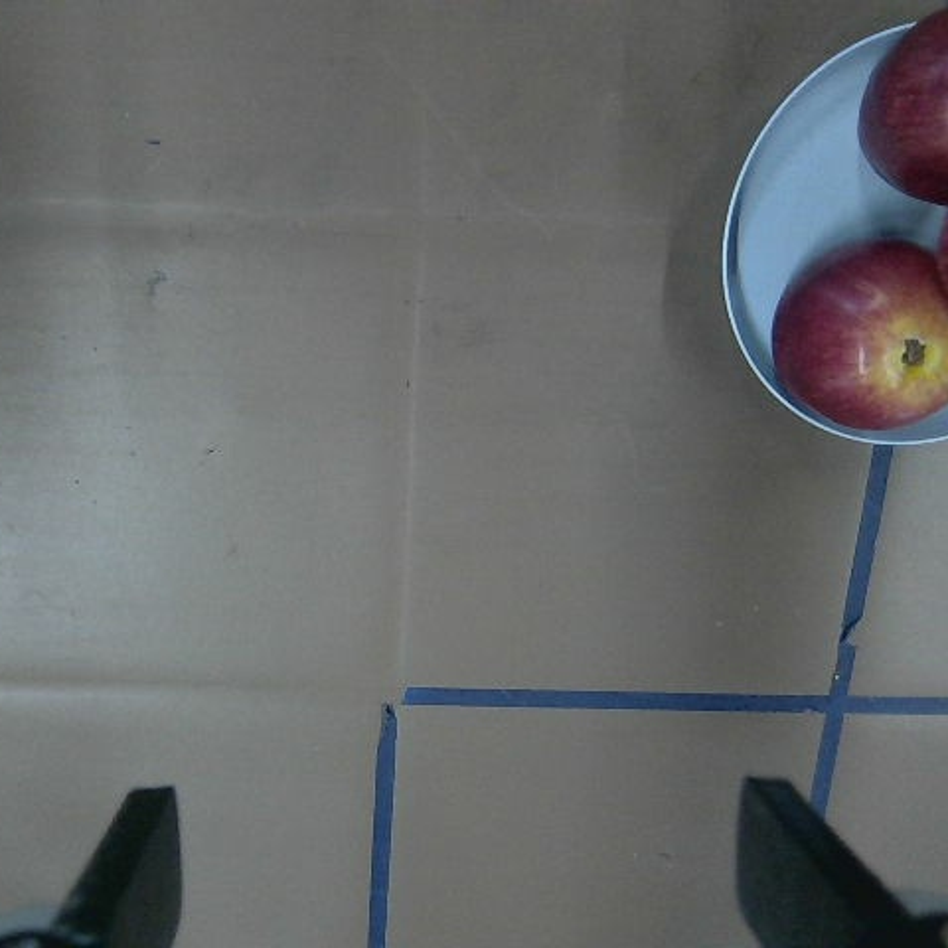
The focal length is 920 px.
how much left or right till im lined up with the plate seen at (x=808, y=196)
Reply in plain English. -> Probably 176 millimetres right.
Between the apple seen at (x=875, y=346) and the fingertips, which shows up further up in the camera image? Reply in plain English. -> The apple seen at (x=875, y=346) is further up in the camera image.
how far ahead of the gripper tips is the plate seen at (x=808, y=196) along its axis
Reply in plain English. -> 271 millimetres or so.
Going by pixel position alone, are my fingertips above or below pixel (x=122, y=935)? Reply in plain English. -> The fingertips appear above pixel (x=122, y=935) in the photo.
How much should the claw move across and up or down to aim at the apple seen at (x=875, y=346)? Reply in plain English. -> 182 millimetres right and 88 millimetres up, then it's aligned.
